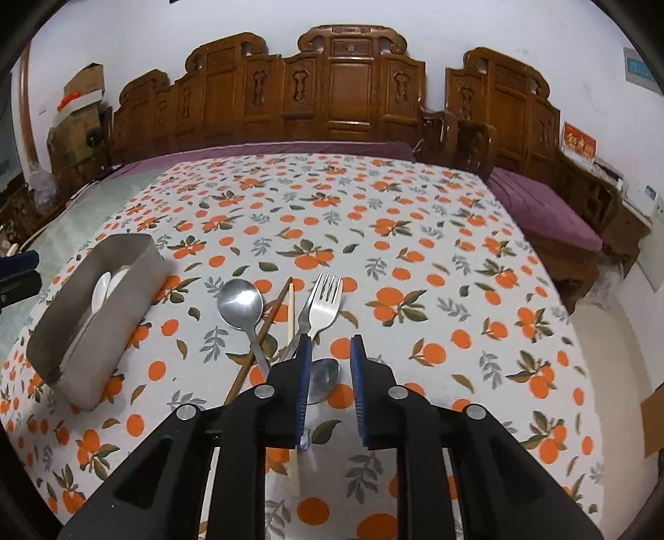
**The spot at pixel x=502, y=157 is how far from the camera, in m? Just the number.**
0.956

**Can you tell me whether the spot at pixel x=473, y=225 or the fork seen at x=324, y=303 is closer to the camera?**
fork seen at x=324, y=303

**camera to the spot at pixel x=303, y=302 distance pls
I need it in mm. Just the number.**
243

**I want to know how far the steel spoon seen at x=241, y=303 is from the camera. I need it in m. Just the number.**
0.219

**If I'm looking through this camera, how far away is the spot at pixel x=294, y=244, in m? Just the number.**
0.309

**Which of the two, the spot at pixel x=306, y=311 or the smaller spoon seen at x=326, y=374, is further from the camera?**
spot at pixel x=306, y=311

